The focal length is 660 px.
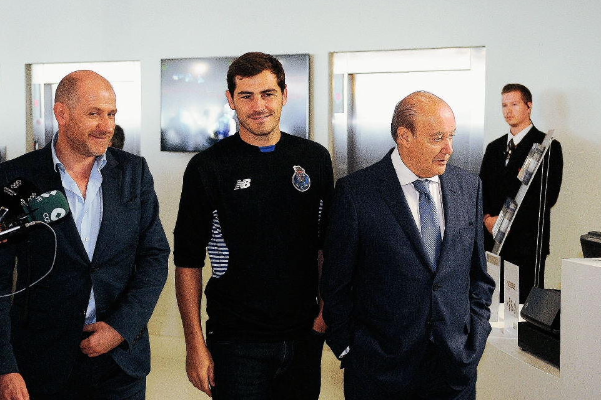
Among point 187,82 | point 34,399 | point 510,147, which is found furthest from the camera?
point 187,82

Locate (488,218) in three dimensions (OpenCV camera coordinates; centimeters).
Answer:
(133, 13, 460)

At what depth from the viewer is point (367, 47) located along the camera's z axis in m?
5.25

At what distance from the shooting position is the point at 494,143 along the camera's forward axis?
480cm

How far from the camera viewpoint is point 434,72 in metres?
5.22

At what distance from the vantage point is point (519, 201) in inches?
119

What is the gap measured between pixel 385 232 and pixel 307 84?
11.6 ft

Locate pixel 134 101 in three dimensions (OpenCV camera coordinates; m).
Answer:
(-1.50, -0.89, 6.00)

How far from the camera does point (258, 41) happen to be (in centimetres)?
551

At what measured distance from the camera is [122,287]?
81.6 inches

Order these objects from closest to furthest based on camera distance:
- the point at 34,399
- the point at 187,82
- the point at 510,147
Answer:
the point at 34,399 → the point at 510,147 → the point at 187,82

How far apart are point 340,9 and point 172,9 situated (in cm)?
148

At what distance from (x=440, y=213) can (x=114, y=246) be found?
1010 mm

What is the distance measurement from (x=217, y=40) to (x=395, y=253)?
13.4 ft

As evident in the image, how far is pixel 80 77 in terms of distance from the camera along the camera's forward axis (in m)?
2.00

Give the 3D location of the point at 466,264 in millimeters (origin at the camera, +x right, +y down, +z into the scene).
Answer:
(516, 201, 2023)

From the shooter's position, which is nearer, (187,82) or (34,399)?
(34,399)

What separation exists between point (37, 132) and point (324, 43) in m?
2.88

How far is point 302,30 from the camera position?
5.38 m

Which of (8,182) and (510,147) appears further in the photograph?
(510,147)

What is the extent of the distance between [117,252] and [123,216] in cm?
11

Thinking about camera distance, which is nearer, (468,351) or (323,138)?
(468,351)

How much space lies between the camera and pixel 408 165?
203 centimetres
